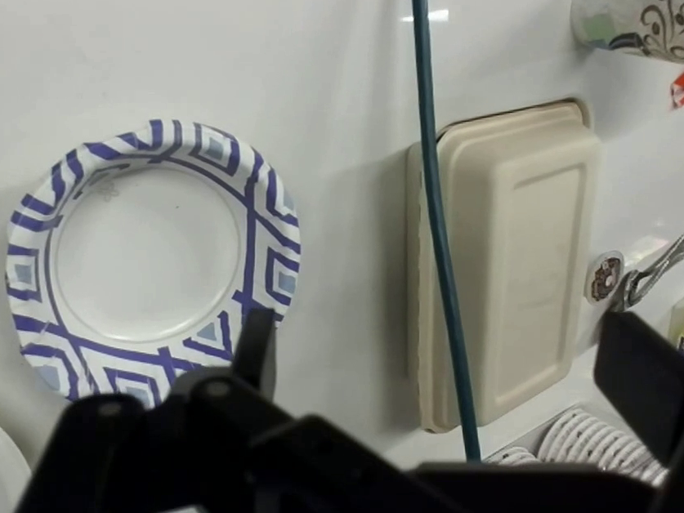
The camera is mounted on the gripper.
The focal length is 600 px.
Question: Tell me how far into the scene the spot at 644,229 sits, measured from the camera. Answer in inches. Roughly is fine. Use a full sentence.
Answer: The spot at 644,229 sits 24 inches from the camera.

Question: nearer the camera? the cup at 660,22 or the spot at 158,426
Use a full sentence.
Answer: In the comparison between the cup at 660,22 and the spot at 158,426, the closer to the camera is the spot at 158,426.

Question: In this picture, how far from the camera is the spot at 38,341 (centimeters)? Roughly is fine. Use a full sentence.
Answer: From the viewpoint of this photo, the spot at 38,341 is 26 centimeters away.

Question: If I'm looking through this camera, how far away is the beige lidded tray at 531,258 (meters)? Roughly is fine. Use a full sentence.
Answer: Seen from the camera, the beige lidded tray at 531,258 lies at a depth of 0.40 meters.

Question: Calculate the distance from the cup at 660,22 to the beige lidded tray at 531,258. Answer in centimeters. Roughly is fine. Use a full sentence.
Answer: As the crow flies, the cup at 660,22 to the beige lidded tray at 531,258 is 17 centimeters.

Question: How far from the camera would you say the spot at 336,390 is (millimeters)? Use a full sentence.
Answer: Along the camera's viewing axis, the spot at 336,390 is 435 millimeters out.

